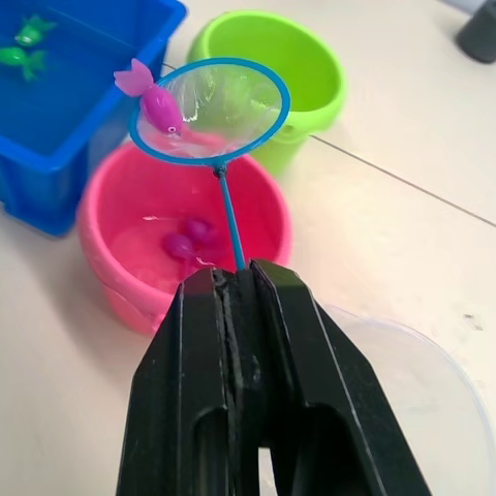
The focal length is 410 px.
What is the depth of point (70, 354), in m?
0.250
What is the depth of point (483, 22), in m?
0.498
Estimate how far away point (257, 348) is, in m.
0.066
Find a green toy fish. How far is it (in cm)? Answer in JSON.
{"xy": [14, 57], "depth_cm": 31.4}
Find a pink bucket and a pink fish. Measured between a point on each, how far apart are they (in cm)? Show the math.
Pink bucket: pixel (148, 214), depth ≈ 28.0 cm
Pink fish: pixel (159, 105), depth ≈ 19.8 cm
Gap in the image plane ≈ 5.0 cm
Depth gap = 28.0 - 19.8 = 8.2 cm
Total distance = √(gap in the image plane² + depth gap²) = √(5.0² + 8.2²) = 9.6 cm
